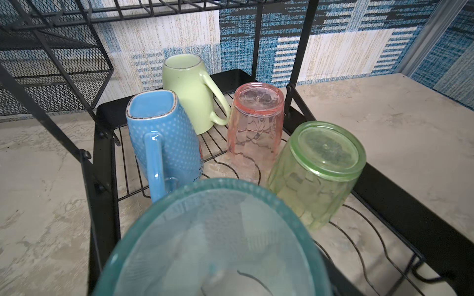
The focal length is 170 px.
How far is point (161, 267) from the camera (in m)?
0.063
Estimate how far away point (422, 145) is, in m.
0.306
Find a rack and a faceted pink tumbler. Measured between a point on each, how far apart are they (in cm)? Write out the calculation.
Rack: pixel (387, 209), depth ≈ 19.2 cm
Faceted pink tumbler: pixel (255, 122), depth ≈ 18.7 cm
Offset across the image ≈ 18.1 cm
Depth offset = 19.2 − 18.7 = 0.5 cm
Distance = √(offset across the image² + depth offset²) = √(18.1² + 0.5²) = 18.1 cm
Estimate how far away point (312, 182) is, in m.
0.142
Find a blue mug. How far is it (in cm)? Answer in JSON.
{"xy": [165, 142], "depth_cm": 15.8}
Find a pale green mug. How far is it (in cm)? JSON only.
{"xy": [186, 78], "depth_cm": 22.3}
